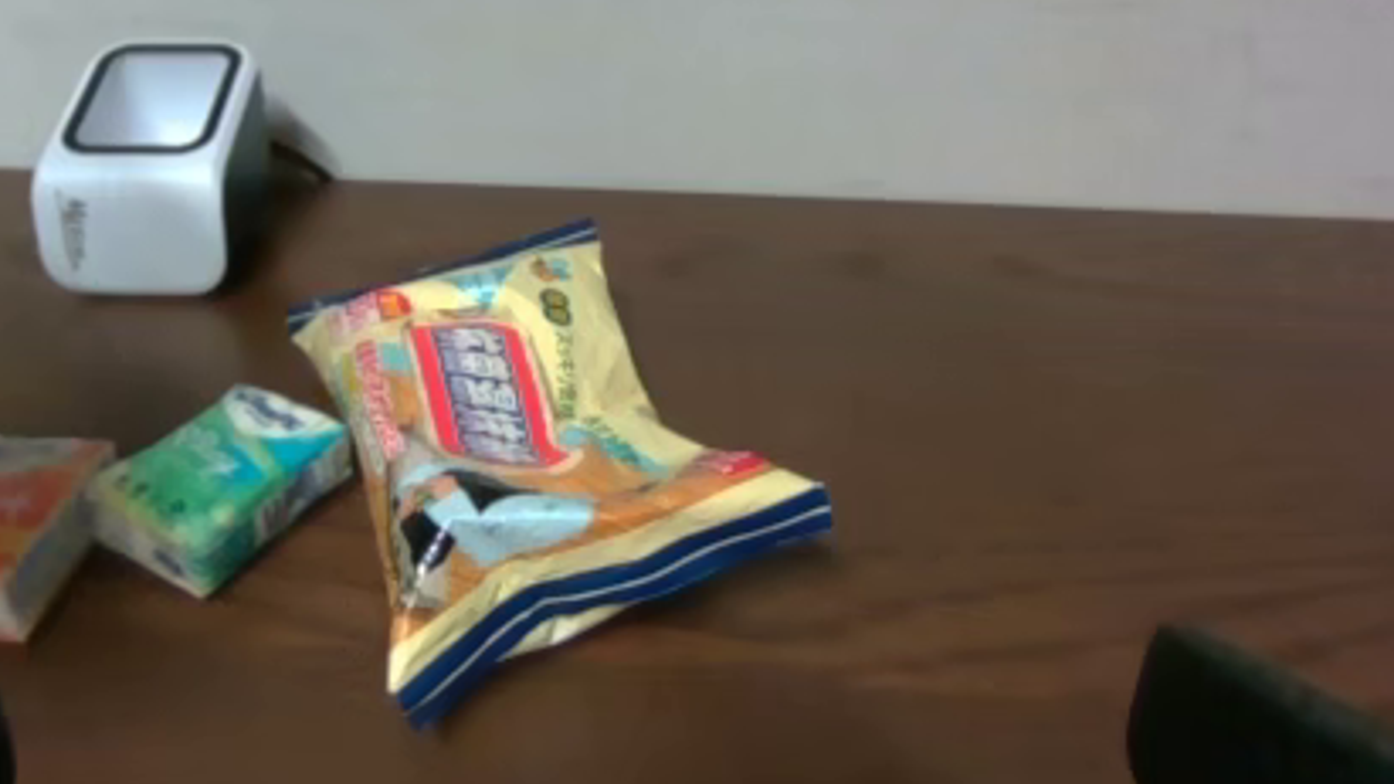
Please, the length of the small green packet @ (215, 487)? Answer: approx. 0.071 m
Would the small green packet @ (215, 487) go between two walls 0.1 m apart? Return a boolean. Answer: true
